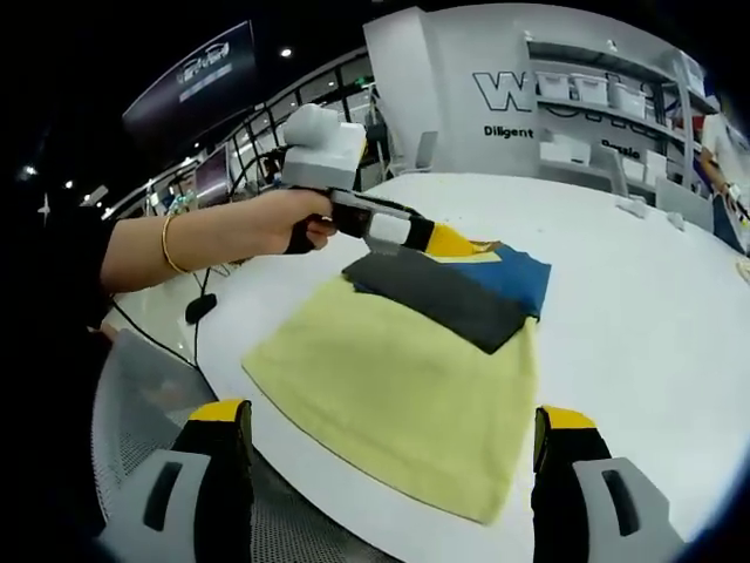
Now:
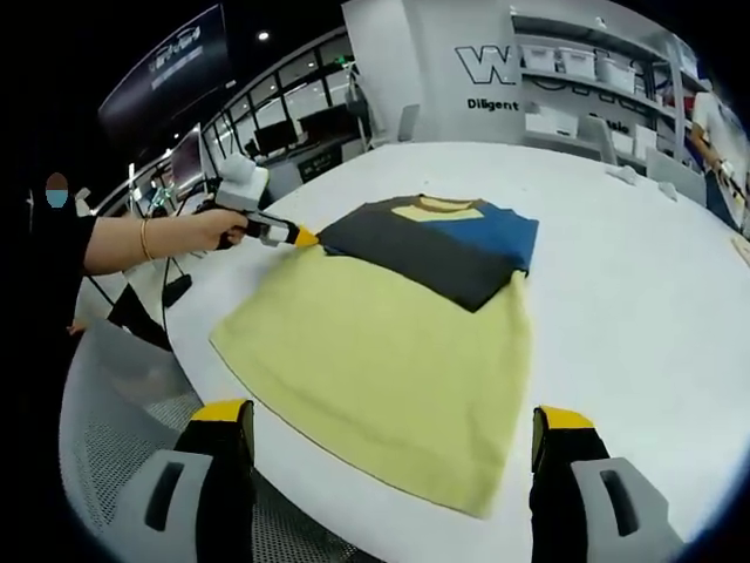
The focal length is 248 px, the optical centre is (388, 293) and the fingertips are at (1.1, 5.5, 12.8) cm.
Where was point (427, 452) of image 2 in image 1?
[444, 470]
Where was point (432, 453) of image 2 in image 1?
[449, 471]
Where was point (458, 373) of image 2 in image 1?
[475, 407]
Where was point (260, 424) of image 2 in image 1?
[288, 439]
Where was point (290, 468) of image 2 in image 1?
[315, 477]
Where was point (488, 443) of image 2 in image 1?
[496, 464]
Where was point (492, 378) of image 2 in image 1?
[504, 412]
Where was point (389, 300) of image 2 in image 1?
[414, 339]
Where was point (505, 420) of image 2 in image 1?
[513, 445]
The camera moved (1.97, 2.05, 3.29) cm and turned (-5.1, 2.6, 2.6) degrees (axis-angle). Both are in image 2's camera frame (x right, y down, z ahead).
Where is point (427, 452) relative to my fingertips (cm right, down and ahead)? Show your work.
Match in image 1: (444, 470)
Lens distortion: too large to triangulate
Depth by eye ≈ 15.0 cm
Right of the camera ≈ 2.8 cm
Down from the camera ≈ 11.4 cm
From the fingertips = (right, down, depth) − fingertips = (2.8, 11.4, 15.0) − (1.1, 5.5, 12.8) = (1.7, 5.9, 2.2) cm
Would closing now pinch that exact spot? no
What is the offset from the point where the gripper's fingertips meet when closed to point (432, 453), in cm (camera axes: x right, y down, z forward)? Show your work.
Match in image 1: (449, 471)
Lens distortion: too large to triangulate
Depth by eye ≈ 14.8 cm
Right of the camera ≈ 3.1 cm
Down from the camera ≈ 11.4 cm
From the fingertips = (right, down, depth) − fingertips = (3.1, 11.4, 14.8) − (1.1, 5.5, 12.8) = (2.0, 5.9, 2.0) cm
Would closing now pinch that exact spot? no
